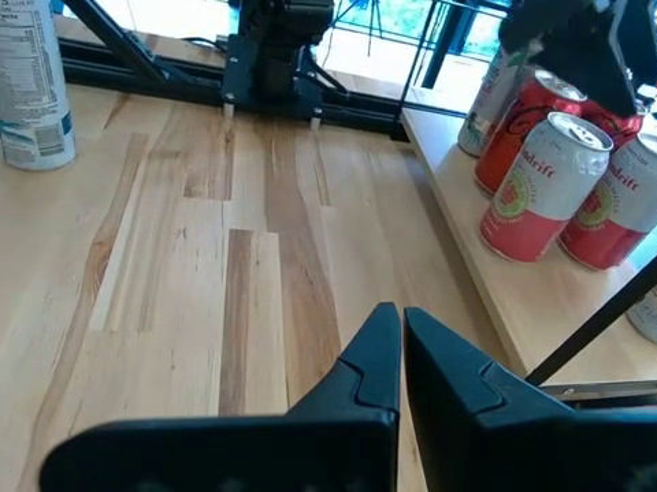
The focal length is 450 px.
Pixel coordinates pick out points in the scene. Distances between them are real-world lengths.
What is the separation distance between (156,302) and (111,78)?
327mm

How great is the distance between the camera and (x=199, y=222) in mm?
409

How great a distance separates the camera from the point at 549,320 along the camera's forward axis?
0.347 metres

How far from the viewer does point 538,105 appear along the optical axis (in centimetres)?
39.3

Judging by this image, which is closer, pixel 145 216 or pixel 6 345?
pixel 6 345

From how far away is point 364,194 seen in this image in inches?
19.61

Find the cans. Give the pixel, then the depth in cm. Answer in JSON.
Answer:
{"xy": [564, 185], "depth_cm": 33.2}

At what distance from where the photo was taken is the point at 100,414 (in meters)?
0.274

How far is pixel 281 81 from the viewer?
1.802 ft

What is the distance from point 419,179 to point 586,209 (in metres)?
0.206

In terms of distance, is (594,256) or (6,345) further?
(594,256)

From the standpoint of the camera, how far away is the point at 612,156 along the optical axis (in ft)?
1.222

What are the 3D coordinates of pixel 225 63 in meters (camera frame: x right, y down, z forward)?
(-0.146, -0.261, 0.649)

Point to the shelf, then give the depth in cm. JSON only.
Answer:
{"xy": [470, 260], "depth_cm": 38.7}

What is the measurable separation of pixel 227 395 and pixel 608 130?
16.27 inches

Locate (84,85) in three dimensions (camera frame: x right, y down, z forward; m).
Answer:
(-0.277, -0.184, 0.531)

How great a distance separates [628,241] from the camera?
1.231 feet

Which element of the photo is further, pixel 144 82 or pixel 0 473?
pixel 144 82

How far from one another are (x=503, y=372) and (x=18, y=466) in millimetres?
278
